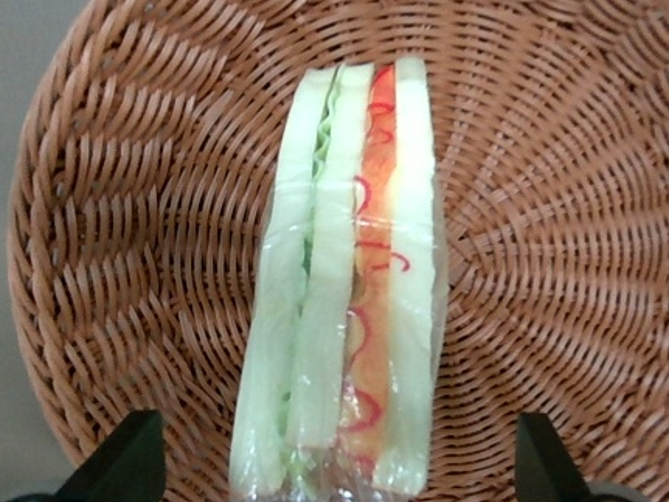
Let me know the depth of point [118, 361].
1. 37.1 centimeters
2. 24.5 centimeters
2.
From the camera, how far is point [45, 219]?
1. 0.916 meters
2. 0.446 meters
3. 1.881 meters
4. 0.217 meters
4.
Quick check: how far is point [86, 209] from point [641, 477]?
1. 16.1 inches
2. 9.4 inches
2.
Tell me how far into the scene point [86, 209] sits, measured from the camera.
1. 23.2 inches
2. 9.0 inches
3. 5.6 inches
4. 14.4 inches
2.
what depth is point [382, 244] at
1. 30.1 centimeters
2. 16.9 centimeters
2.
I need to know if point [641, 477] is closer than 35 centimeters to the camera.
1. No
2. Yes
2.
